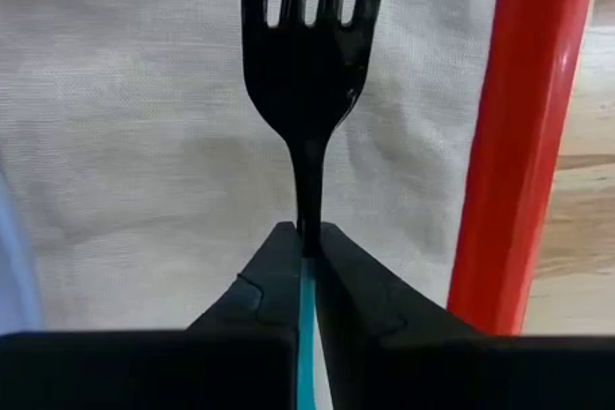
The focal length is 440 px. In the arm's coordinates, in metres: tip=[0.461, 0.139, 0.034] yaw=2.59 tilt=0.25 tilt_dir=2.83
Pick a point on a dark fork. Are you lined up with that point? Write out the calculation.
Dark fork: at (304, 60)
Going straight down, the gripper lands at: (292, 219)
Error right in the image: about -0.004 m
Error up in the image: about 0.045 m
Image right, in the arm's axes = (cos(yaw), sin(yaw)) = (cos(2.59), sin(2.59)) = (-0.852, 0.524)
Image up, in the arm's axes = (-sin(yaw), cos(yaw)) = (-0.524, -0.852)
Move = error right * image right + error up * image up = -0.004 * (-0.852, 0.524) + 0.045 * (-0.524, -0.852) = (-0.020, -0.040) m
New position = tip + move = (0.461, 0.139) + (-0.020, -0.040) = (0.441, 0.099) m
Distance to move = sqrt((-0.020)^2 + (-0.040)^2) = 0.045 m
Lined up (within 0.02 m)? 0.045 >= 0.02, so no
